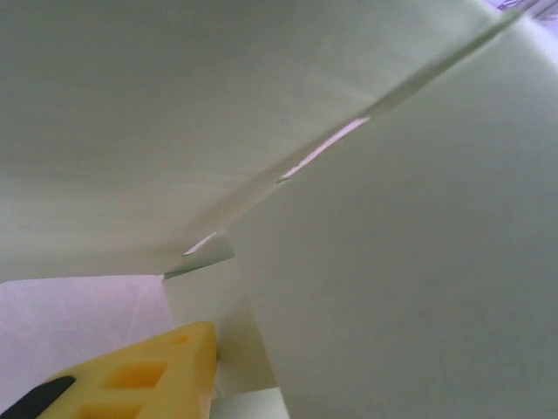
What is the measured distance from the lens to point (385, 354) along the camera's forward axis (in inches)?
2.15

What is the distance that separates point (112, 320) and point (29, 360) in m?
0.03

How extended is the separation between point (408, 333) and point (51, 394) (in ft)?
0.20

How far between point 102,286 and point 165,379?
3.84 inches

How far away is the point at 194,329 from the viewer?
0.08 metres

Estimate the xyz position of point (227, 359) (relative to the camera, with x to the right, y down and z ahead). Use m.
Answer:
(-0.013, 0.040, 0.092)

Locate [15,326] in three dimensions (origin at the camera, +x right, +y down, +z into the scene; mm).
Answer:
(-97, 43, 127)

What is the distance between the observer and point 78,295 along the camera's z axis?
14.0cm

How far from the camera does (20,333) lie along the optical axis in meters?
0.13

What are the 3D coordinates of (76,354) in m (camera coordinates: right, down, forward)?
(-0.078, 0.057, 0.133)

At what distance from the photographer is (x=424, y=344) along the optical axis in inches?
2.06

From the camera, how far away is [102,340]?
139 millimetres

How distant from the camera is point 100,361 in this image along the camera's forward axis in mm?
69

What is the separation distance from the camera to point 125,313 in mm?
146

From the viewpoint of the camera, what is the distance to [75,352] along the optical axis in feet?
0.44
